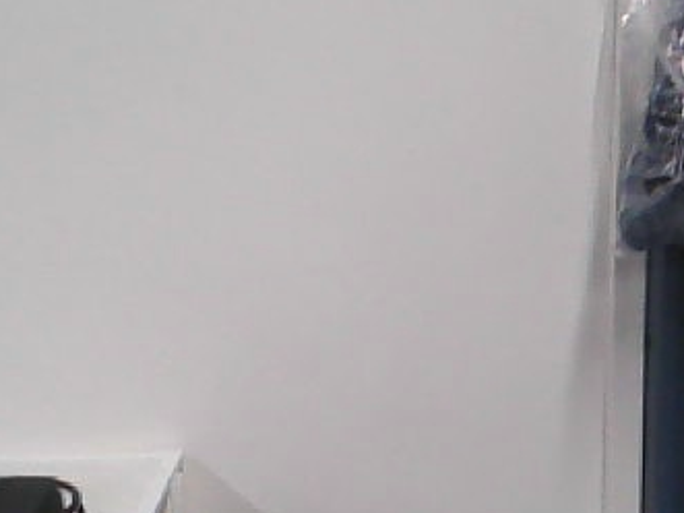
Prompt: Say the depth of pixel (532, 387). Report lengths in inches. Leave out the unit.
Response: 29.2

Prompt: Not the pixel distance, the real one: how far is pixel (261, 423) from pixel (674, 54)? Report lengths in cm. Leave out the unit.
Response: 38.2

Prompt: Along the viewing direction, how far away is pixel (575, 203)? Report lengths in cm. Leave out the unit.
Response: 71.5

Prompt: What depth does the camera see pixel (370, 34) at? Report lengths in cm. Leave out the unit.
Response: 69.8

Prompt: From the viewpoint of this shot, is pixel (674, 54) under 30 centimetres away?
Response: No.

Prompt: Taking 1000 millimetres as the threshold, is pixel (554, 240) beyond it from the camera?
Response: No.

